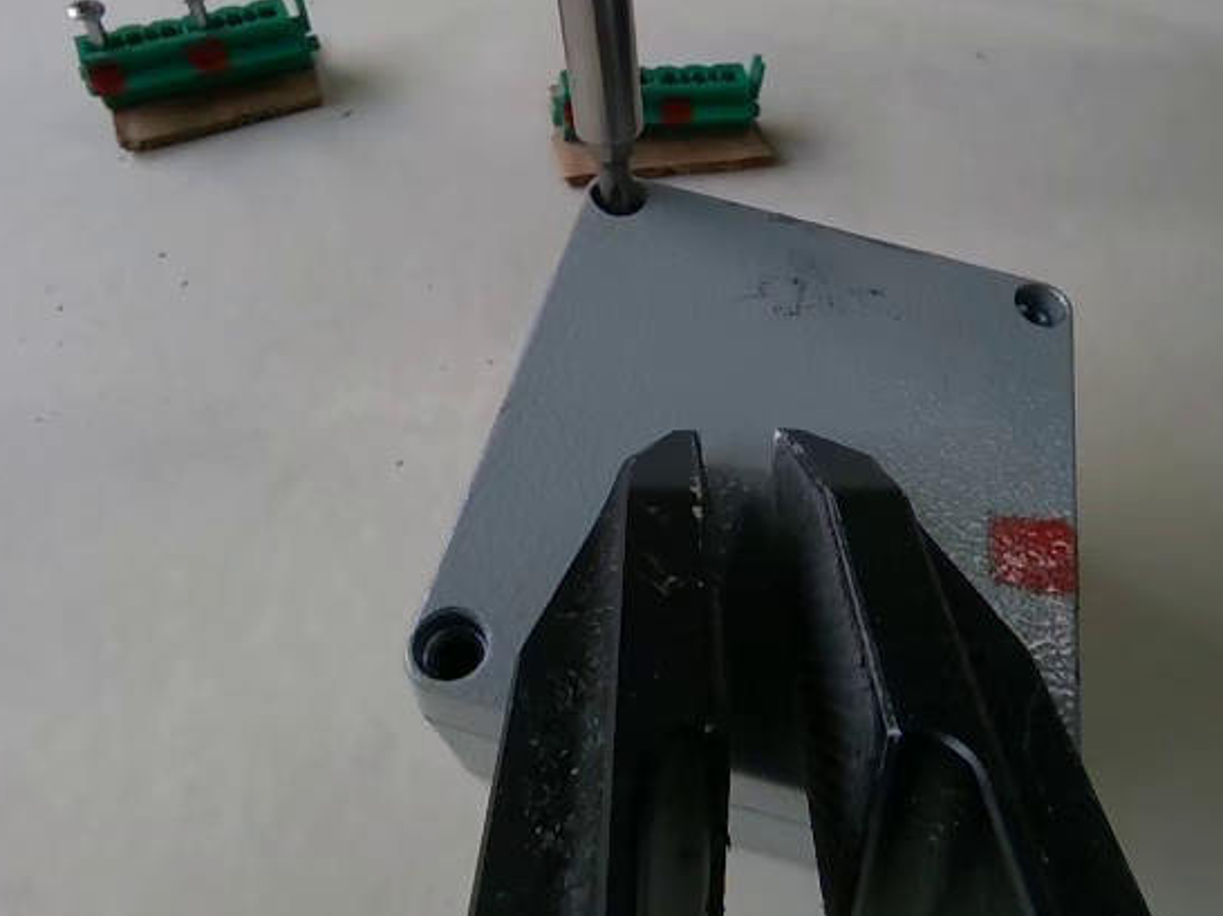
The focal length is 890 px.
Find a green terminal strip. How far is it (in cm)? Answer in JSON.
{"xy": [169, 57], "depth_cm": 19.0}
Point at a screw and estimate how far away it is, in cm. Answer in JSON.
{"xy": [88, 12], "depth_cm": 17.8}
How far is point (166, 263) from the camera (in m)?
0.181
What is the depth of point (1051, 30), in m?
0.253
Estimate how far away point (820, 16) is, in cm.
24.4
